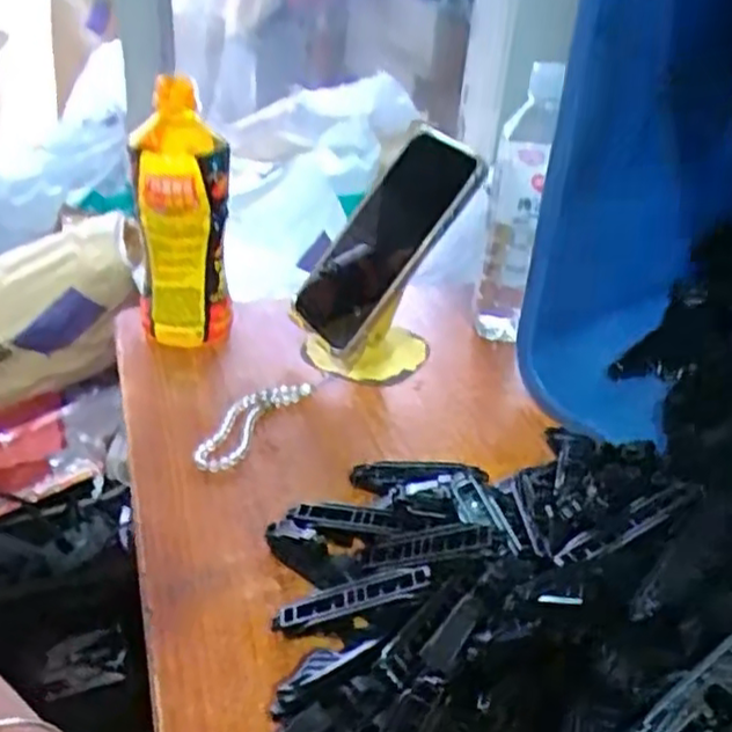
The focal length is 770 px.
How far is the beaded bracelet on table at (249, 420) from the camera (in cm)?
51.5
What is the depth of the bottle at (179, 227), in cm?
56.3
